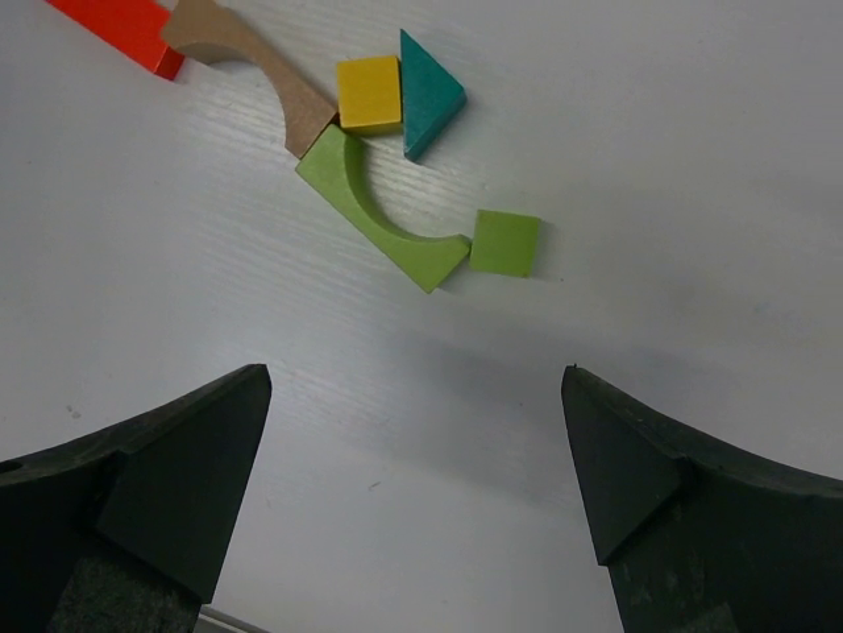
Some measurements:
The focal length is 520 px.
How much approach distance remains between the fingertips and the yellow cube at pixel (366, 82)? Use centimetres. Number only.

11.3

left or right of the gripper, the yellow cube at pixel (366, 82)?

left

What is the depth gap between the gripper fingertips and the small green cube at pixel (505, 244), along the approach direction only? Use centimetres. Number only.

7.0

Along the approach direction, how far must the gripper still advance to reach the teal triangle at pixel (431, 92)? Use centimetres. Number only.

10.8

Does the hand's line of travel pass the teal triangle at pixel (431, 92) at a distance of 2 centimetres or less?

Nope.

